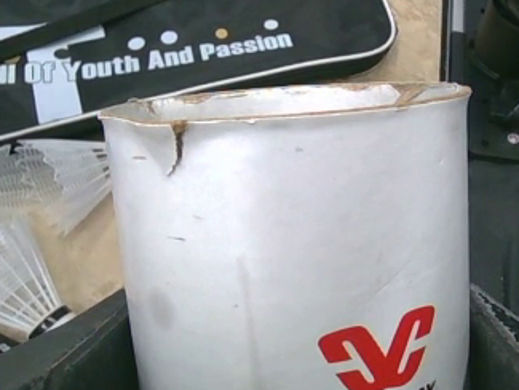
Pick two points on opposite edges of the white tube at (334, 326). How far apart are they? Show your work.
Actual size: about 5.7 cm
Edges: (132, 327), (467, 326)
Size in pixels = sqrt((467 - 132)^2 + (327 - 326)^2) = 335 px
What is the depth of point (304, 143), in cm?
8.3
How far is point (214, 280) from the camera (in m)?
0.089
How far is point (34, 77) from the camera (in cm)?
43.0
